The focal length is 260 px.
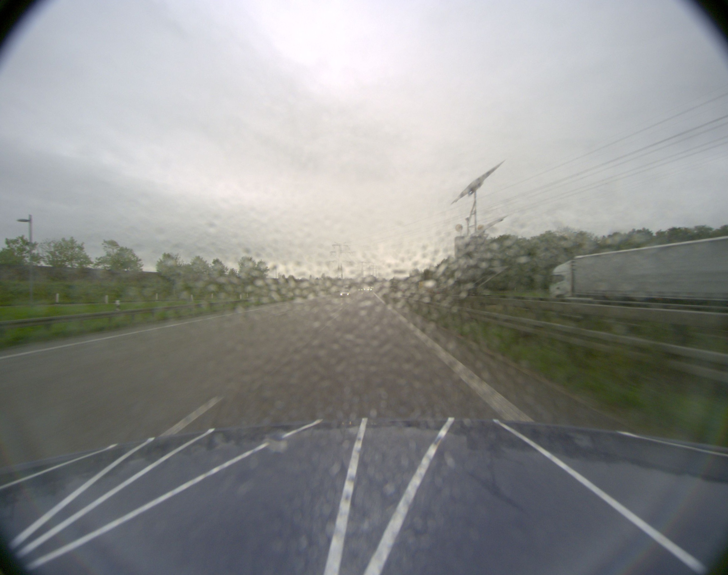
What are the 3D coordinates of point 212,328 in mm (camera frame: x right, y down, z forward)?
(-7305, 1803, 12213)

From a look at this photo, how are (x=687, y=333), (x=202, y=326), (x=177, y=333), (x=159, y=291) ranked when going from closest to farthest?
(x=687, y=333) < (x=177, y=333) < (x=202, y=326) < (x=159, y=291)

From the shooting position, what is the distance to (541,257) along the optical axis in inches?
2402

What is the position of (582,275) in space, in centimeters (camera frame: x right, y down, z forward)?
(1699, -120, 1997)

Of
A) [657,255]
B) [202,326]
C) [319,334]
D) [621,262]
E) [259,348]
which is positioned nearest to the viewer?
[259,348]

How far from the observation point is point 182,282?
47.1 meters

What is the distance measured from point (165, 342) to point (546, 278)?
6845 centimetres

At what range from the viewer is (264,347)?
7651 mm

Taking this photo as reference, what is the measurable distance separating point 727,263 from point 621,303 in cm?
522

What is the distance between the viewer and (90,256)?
174 ft

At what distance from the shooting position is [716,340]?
2.88 metres

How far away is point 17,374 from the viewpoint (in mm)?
5744

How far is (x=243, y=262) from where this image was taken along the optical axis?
7890cm

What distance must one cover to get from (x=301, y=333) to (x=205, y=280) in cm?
5408

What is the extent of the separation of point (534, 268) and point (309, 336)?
6670 cm

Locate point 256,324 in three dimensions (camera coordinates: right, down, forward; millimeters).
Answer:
(-5572, 1725, 13014)

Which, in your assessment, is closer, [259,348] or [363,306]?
[259,348]

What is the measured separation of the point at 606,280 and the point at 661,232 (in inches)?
1579

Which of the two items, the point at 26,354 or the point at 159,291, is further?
the point at 159,291

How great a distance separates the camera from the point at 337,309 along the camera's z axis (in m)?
20.3

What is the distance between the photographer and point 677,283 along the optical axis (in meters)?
13.4

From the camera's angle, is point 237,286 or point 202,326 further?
point 237,286

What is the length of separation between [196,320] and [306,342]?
11.2m
